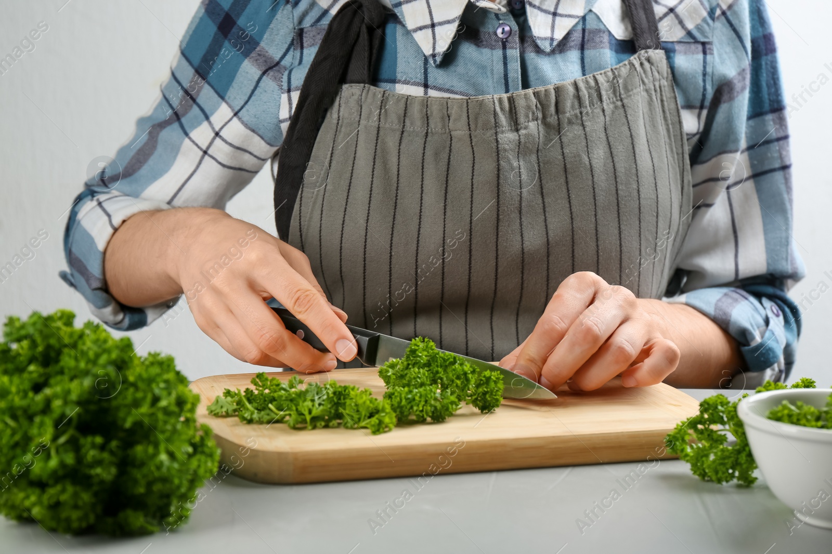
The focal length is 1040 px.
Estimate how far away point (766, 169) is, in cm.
84.0
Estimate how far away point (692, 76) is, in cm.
80.5
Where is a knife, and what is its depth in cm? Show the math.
Position in the image: (395, 348)
Edge pixels: (270, 306), (555, 396)
Size in the image = sqrt((555 - 270)^2 + (396 - 306)^2) = 299 px
True size ≈ 20.0 cm
Depth = focal length * true size / size in the image = 1040 * 20.0 / 299 = 69.6 cm
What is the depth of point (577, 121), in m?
0.767
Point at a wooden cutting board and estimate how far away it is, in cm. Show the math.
Position in the image: (453, 439)
Edge pixels: (220, 443), (698, 406)
Size in the image = sqrt((698 - 220)^2 + (443 - 406)^2) = 479 px
True size ≈ 27.0 cm
Depth = focal length * true size / size in the image = 1040 * 27.0 / 479 = 58.6 cm
